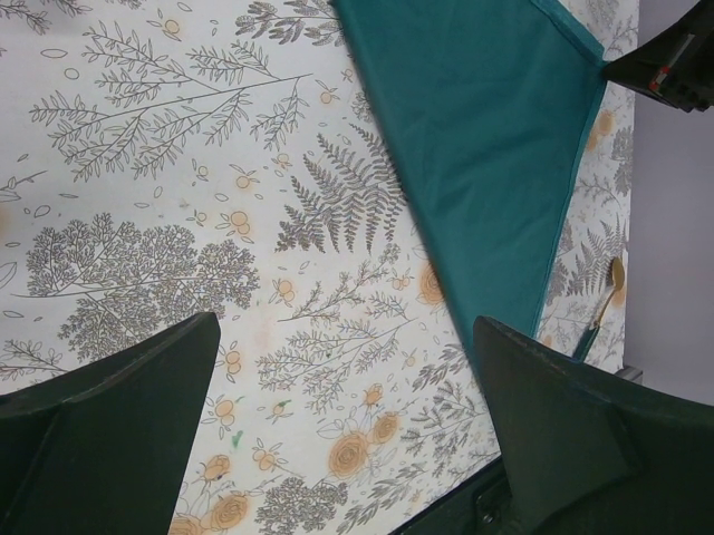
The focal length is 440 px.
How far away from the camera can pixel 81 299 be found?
247 millimetres

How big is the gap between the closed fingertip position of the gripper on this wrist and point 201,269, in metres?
0.163

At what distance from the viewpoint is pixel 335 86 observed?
1.037 ft

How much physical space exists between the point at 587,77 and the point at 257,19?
15.40 inches

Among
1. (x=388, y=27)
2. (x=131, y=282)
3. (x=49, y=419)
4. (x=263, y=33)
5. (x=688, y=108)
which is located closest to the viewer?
(x=49, y=419)

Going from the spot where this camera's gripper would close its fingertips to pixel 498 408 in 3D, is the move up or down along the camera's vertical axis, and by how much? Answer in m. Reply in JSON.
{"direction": "down", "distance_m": 0.022}

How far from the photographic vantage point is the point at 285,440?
0.337 metres

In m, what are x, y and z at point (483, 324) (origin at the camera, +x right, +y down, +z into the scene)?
(0.044, 0.017, 0.141)

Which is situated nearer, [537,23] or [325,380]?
[325,380]

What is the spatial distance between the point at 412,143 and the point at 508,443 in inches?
11.22

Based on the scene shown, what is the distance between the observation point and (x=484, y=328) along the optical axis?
13.9 cm

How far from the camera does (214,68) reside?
0.880 ft

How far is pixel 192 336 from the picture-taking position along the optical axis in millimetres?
127

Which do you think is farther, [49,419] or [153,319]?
[153,319]

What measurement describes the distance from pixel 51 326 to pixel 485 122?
376 millimetres

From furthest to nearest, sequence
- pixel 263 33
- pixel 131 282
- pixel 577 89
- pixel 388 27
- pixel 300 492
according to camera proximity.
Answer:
1. pixel 577 89
2. pixel 300 492
3. pixel 388 27
4. pixel 263 33
5. pixel 131 282

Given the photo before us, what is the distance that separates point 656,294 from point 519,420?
0.654 metres

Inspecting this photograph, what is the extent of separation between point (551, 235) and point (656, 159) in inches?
9.32

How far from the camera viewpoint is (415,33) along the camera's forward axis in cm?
34.7

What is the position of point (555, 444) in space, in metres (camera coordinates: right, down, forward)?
(0.044, 0.037, 0.092)

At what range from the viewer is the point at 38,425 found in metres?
0.065

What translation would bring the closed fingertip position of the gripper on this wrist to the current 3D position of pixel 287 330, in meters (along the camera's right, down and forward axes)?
(-0.044, 0.026, 0.174)

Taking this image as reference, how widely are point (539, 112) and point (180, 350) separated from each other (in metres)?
0.448

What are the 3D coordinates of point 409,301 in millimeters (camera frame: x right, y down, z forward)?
(55, 27, 388)

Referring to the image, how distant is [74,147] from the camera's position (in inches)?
9.22

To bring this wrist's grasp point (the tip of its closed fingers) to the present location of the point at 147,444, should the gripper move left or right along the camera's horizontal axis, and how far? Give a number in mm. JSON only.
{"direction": "left", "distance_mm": 45}
